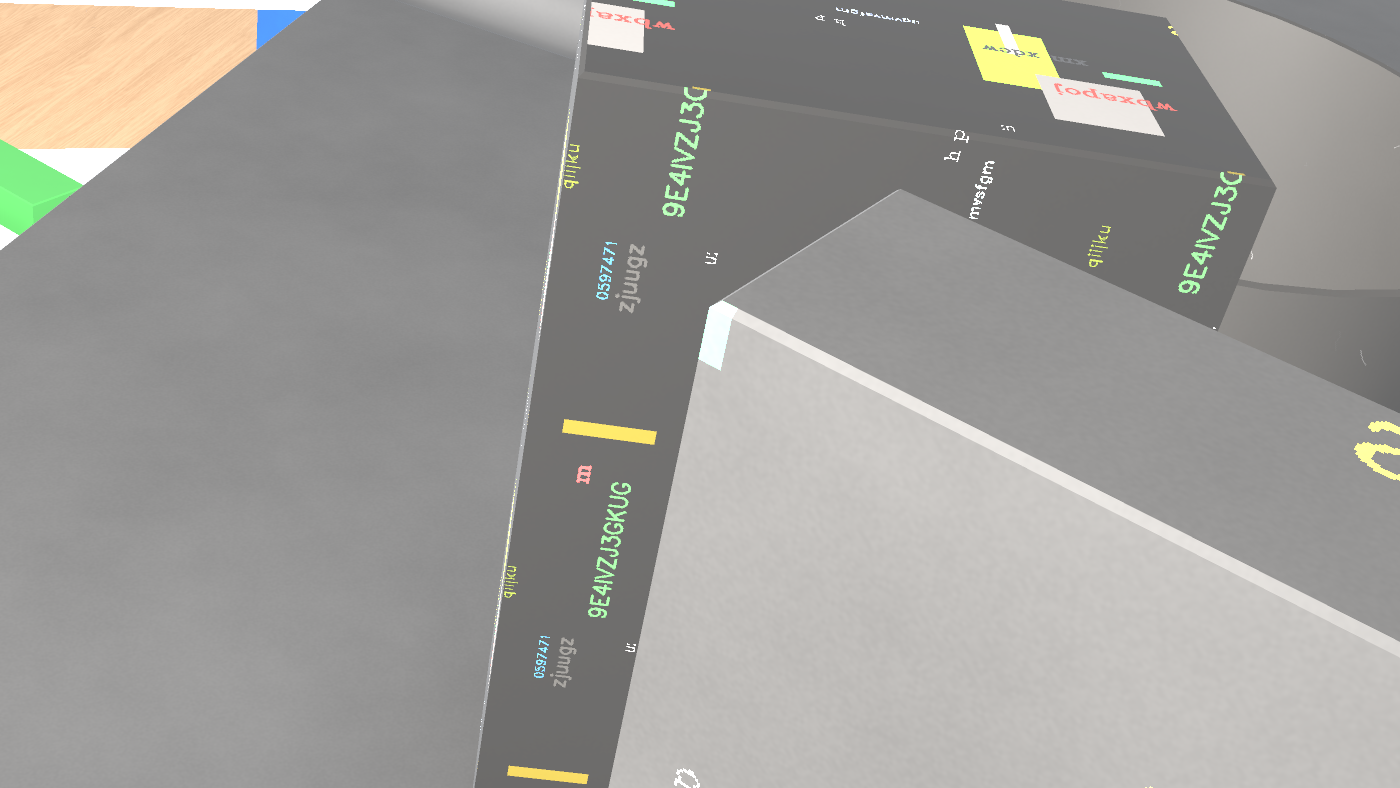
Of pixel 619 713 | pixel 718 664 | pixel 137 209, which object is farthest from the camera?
pixel 137 209

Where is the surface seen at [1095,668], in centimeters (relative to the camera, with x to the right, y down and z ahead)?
(3.5, 2.4, 14.9)

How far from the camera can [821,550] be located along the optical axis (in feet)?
0.530

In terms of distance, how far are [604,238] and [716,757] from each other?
93 mm

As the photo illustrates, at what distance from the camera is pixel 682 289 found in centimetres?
25.4

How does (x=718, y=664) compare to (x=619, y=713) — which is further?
(x=619, y=713)

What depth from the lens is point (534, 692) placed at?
30.1 cm

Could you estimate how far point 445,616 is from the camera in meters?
0.393

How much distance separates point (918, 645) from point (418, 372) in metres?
0.331

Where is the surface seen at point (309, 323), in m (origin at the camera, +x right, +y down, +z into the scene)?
(-0.113, -0.020, 0.484)

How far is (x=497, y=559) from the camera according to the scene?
41.3 cm

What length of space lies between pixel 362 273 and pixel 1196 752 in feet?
1.308

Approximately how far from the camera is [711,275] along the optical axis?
9.95 inches

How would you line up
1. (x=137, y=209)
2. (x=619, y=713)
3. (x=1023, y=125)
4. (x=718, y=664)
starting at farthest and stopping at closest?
(x=137, y=209), (x=619, y=713), (x=1023, y=125), (x=718, y=664)

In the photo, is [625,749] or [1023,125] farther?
[1023,125]

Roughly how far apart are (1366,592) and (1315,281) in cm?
39.9

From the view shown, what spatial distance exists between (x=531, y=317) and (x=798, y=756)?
344 mm

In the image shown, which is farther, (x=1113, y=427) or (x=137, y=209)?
(x=137, y=209)

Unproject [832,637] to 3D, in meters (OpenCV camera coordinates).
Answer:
(0.013, 0.024, 0.165)

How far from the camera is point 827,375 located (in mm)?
153

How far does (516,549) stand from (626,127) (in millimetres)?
80

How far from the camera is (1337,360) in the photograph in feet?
1.197

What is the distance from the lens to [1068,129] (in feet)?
0.814
